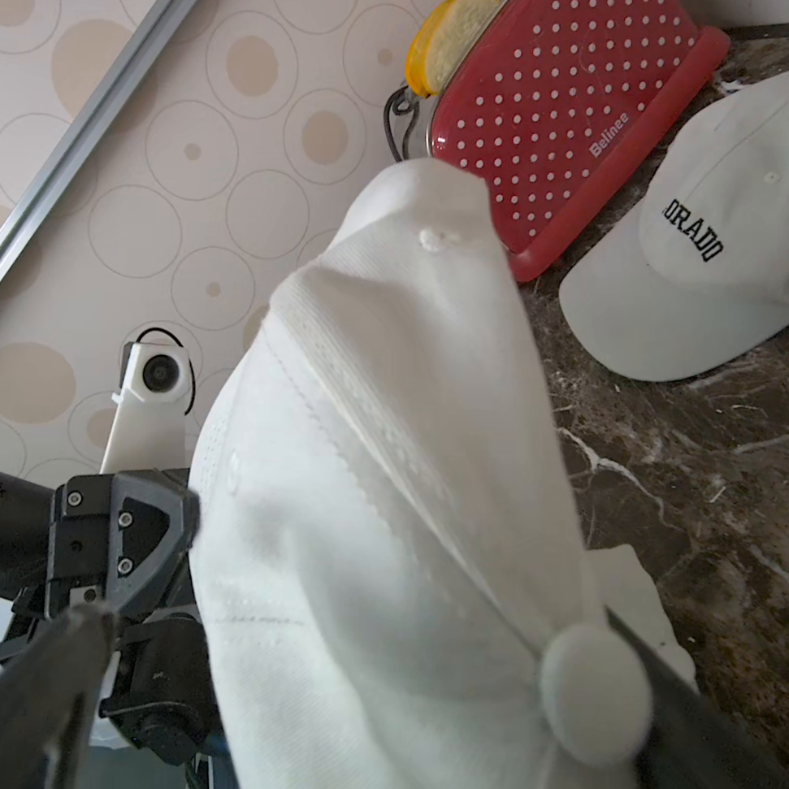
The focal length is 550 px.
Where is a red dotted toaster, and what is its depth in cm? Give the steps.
Location: (581, 74)
Opposite edges: (481, 32), (635, 167)
Size in the image = √((635 − 481)² + (167 − 32)²) = 205 px
True size ≈ 18.5 cm
Depth = focal length × true size / size in the image = 550 × 18.5 / 205 = 49.6 cm
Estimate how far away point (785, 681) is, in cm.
26.8
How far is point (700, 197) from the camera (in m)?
0.389
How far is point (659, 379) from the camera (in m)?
0.394
